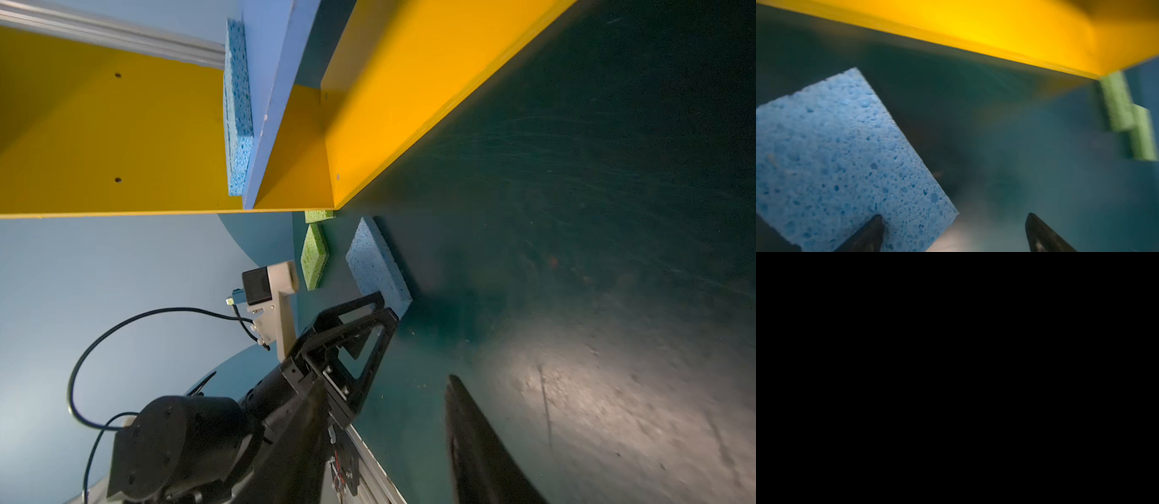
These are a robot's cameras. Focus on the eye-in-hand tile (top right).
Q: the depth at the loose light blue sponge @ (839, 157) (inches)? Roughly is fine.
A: 3 inches
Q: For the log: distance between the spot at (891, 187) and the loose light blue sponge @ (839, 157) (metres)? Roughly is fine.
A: 0.03 metres
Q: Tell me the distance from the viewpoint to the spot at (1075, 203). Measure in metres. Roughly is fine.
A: 0.20 metres
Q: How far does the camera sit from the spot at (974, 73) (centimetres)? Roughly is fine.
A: 15 centimetres
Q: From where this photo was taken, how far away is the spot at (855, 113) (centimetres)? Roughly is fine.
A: 9 centimetres
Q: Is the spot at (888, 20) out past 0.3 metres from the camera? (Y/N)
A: N
